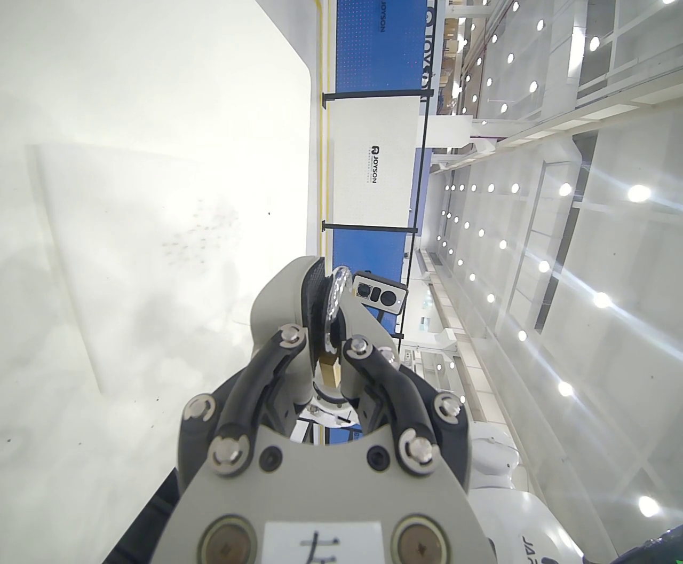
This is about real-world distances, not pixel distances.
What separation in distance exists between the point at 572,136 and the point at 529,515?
6259mm

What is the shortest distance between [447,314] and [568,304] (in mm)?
2624

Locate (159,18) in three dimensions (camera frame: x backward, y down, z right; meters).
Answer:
(-0.204, -0.235, -0.154)

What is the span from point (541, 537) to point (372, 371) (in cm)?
47.0

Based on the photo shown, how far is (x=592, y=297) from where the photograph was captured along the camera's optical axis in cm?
371.5

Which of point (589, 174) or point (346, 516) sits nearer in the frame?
point (346, 516)

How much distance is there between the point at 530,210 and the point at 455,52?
13.420ft

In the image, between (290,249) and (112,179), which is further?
(290,249)

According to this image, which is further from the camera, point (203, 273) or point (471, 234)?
point (471, 234)

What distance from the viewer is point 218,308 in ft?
1.173

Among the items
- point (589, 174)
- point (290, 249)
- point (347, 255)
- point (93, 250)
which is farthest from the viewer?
point (589, 174)

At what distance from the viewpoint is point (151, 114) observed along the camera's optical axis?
219 millimetres

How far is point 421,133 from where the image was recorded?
266.1cm

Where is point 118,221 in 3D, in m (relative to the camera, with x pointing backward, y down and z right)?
(-0.204, -0.050, -0.177)

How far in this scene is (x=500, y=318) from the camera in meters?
5.674

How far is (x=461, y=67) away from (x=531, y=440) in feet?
27.188

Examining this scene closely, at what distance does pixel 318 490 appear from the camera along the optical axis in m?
0.054

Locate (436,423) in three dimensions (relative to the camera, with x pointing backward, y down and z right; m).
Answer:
(-0.072, 0.041, 0.030)

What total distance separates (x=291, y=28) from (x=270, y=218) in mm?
2244

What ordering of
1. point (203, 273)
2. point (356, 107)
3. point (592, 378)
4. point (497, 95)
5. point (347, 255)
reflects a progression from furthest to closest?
point (497, 95), point (592, 378), point (347, 255), point (356, 107), point (203, 273)

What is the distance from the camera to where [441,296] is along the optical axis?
267.20 inches

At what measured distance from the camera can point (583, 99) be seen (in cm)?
359.7

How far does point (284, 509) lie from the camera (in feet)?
0.167
